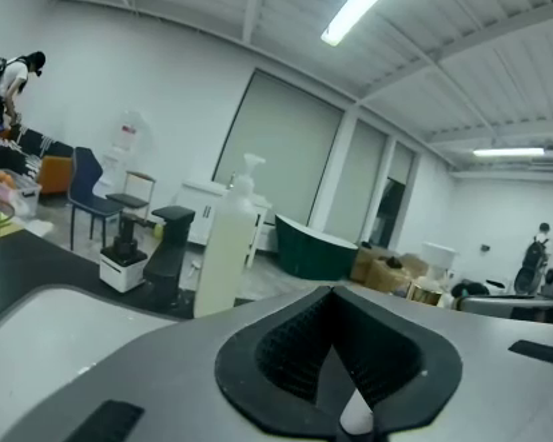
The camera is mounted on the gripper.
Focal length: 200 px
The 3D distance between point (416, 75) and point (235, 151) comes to 2574mm.
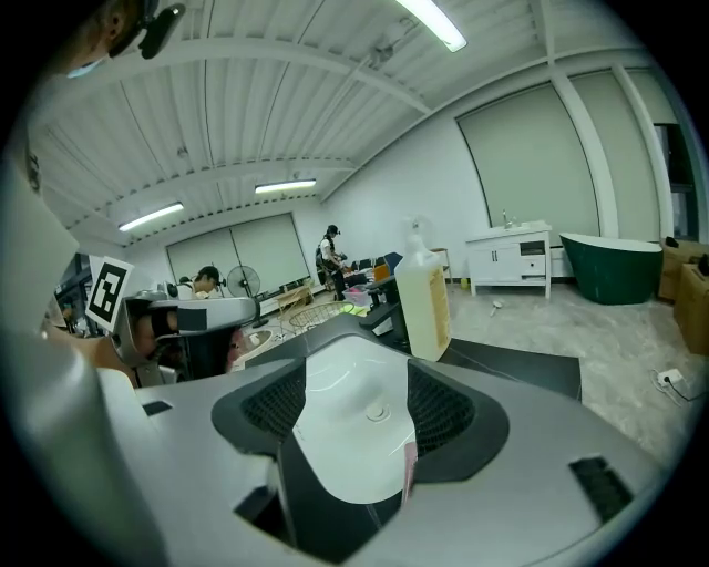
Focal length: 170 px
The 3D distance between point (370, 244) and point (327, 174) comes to 2061mm.
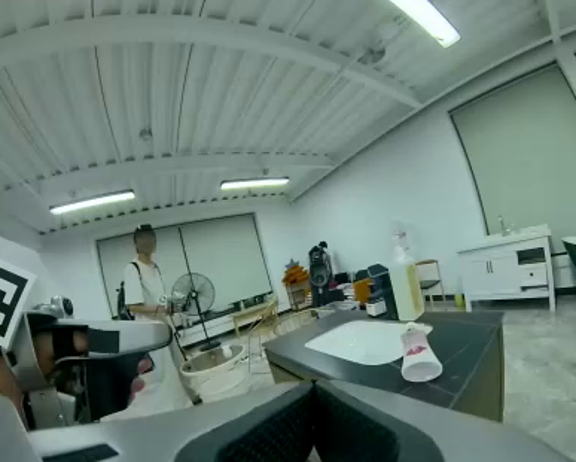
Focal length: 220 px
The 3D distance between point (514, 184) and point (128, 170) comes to 4850mm.
